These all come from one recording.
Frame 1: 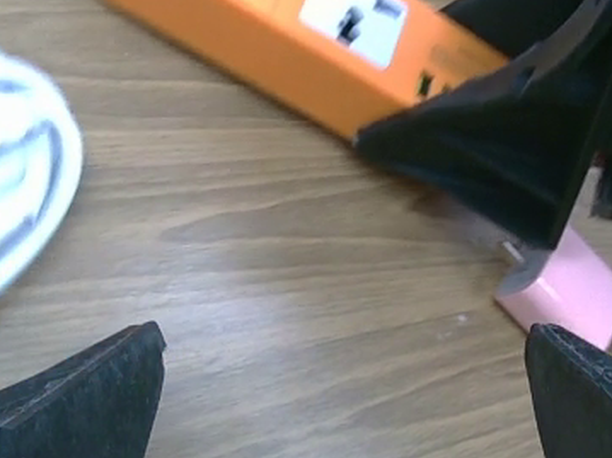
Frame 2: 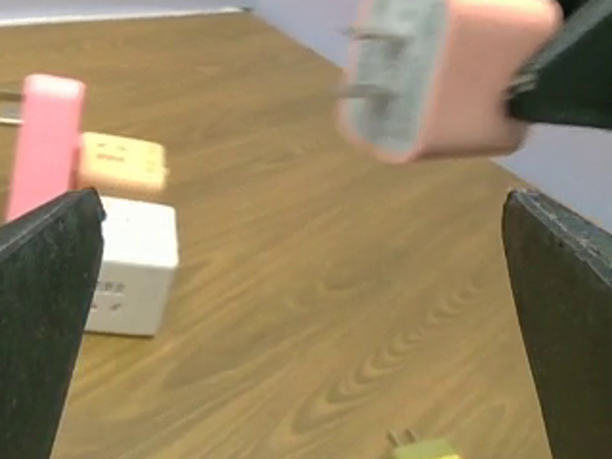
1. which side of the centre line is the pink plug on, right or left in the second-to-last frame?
Right
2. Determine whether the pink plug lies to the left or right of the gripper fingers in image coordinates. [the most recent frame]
Right
